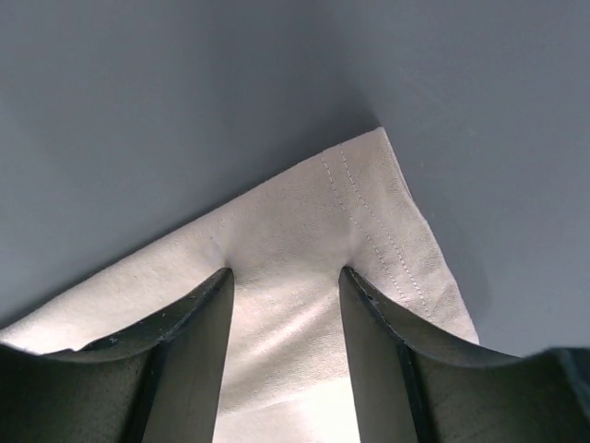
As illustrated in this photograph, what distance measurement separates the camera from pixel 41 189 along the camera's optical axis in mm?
142

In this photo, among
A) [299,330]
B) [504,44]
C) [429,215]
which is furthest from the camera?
[299,330]

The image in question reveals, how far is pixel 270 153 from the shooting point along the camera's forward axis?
12.8 centimetres

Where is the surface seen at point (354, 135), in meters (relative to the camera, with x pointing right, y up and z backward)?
(0.020, 0.030, -0.122)

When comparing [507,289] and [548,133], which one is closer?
[548,133]

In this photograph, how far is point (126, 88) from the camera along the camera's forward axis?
0.12 m

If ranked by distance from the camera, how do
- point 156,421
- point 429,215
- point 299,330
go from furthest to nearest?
point 299,330, point 429,215, point 156,421

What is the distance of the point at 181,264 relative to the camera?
0.499 feet

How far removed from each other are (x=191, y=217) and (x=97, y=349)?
8.0 cm

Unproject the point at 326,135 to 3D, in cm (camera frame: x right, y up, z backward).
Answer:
(1.1, 3.0, -12.3)

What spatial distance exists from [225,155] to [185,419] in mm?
84

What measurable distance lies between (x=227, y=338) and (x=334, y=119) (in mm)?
86

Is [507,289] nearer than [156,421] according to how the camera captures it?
No

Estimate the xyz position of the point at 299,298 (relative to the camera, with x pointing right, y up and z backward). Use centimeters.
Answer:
(0.2, -3.1, -15.3)

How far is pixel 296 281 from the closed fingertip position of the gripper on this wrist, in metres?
0.006

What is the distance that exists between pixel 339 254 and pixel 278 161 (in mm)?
43

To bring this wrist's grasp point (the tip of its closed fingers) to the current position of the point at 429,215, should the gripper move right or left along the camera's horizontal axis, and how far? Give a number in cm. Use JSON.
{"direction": "right", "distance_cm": 5.4}

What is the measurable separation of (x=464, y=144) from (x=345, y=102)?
1.68 inches

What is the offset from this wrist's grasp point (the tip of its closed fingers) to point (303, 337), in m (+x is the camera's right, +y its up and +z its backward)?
(0.008, -0.030, -0.013)

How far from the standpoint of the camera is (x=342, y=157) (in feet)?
0.41

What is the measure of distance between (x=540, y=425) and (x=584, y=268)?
0.450 ft

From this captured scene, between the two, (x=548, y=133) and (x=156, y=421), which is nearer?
(x=156, y=421)

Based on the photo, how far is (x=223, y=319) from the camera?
12.3cm

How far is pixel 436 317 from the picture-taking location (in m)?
0.15

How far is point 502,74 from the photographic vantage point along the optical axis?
0.360 feet

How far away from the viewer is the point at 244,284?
153 millimetres

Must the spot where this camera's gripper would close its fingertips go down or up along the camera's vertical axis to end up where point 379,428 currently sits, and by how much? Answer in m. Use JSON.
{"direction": "down", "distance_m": 0.029}
